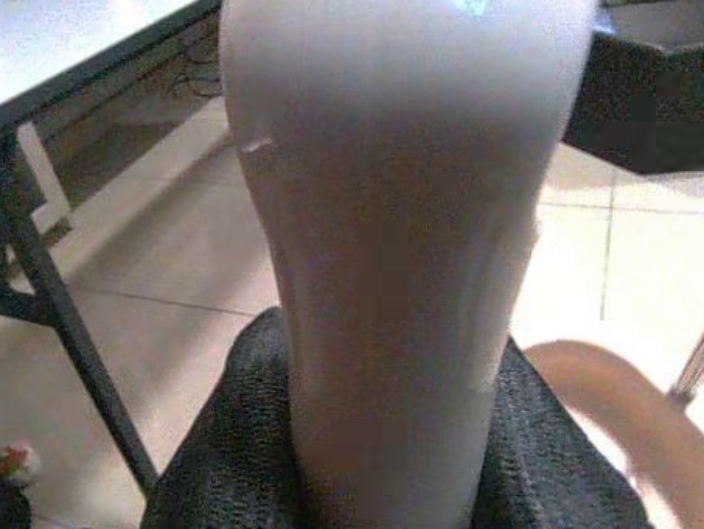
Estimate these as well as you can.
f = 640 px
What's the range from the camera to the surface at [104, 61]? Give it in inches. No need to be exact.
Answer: It's about 23 in away.
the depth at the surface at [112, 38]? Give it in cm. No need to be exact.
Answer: Around 60 cm.
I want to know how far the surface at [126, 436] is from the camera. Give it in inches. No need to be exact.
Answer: Its depth is about 28 in.
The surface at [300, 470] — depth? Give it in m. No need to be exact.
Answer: Around 0.06 m.
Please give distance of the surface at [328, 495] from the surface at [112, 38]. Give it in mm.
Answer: Around 631 mm, point to point.
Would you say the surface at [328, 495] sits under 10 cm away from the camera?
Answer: yes
